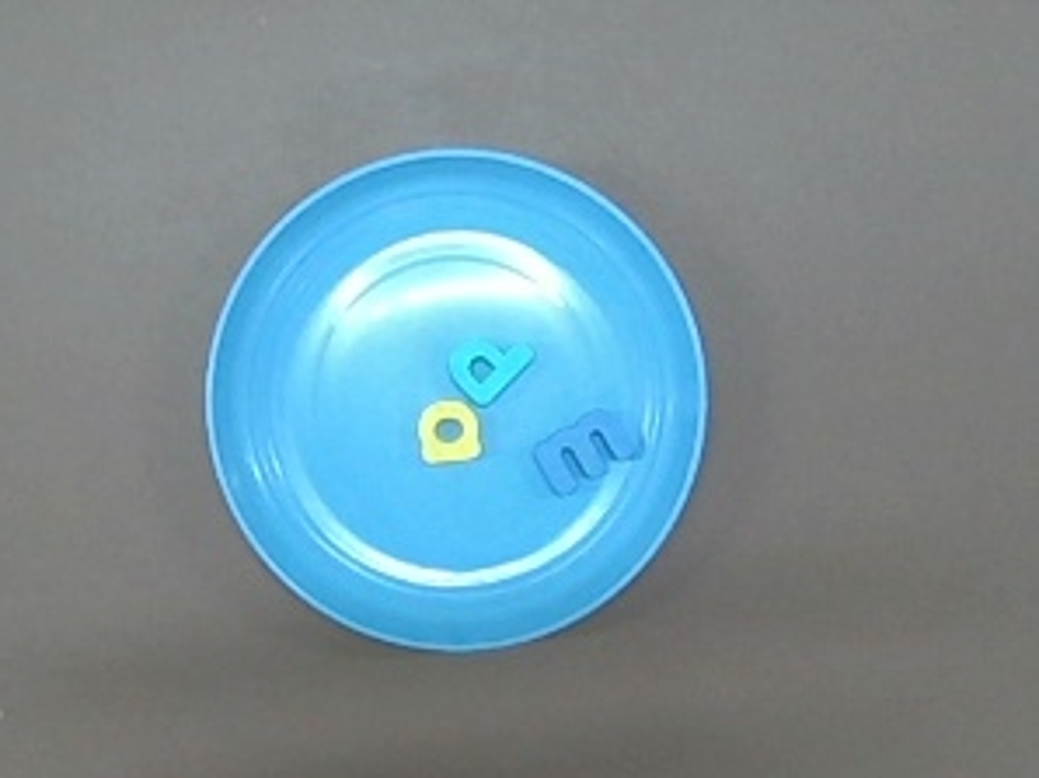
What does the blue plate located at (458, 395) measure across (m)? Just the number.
0.197
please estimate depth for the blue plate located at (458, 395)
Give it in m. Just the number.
0.550
